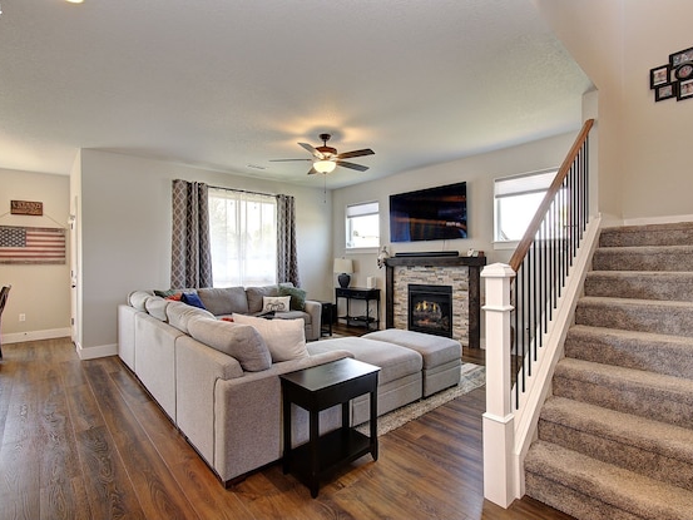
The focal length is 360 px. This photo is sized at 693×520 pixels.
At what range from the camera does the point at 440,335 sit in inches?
217

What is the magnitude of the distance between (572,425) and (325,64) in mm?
2877

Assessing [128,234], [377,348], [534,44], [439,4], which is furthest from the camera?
[128,234]

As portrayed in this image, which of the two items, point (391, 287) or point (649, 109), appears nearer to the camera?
point (649, 109)

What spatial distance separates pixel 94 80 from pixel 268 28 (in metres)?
1.68

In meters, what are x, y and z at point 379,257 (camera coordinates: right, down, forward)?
(0.58, -0.04, 6.47)

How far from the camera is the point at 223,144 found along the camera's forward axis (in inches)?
183

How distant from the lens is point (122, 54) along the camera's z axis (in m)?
2.60

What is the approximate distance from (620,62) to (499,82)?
162 centimetres

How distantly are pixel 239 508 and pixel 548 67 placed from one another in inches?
145

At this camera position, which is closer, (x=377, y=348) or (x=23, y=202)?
(x=377, y=348)

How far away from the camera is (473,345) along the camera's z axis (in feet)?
16.6

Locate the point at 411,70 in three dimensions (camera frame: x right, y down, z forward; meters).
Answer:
(0.52, -1.50, 2.87)

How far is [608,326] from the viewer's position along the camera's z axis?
7.96 ft

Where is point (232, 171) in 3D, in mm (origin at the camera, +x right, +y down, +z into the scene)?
(-1900, -1483, 6036)

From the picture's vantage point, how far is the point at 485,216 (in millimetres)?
5144

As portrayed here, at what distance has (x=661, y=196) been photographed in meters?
3.46

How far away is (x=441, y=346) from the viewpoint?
138 inches

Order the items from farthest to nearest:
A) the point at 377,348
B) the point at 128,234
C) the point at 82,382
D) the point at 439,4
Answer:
the point at 128,234 > the point at 82,382 > the point at 377,348 > the point at 439,4

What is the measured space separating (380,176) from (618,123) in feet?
11.7

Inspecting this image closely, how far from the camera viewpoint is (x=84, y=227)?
4737mm

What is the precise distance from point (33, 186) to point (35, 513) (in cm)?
582
